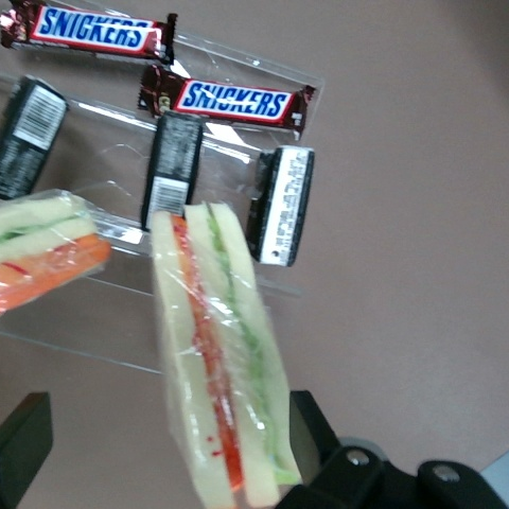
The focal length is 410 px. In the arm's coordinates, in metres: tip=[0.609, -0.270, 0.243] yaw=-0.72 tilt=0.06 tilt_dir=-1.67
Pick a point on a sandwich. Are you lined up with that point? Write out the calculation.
Sandwich: at (221, 361)
Where the gripper would land: (175, 363)
Offset right in the image: about 0.021 m
Offset up in the image: about -0.001 m
Image right, in the arm's axes = (cos(yaw), sin(yaw)) = (cos(-0.72), sin(-0.72)) = (0.752, -0.659)
Image up, in the arm's axes = (-sin(yaw), cos(yaw)) = (0.659, 0.752)
Move = offset right * image right + offset up * image up = 0.021 * (0.752, -0.659) + (-0.001) * (0.659, 0.752) = (0.015, -0.015) m
Goal = tip + move = (0.609, -0.270) + (0.015, -0.015) = (0.624, -0.285) m
Length of the move = sqrt(0.015^2 + (-0.015)^2) = 0.021 m
Lined up (within 0.02 m)? 0.021 >= 0.02, so no
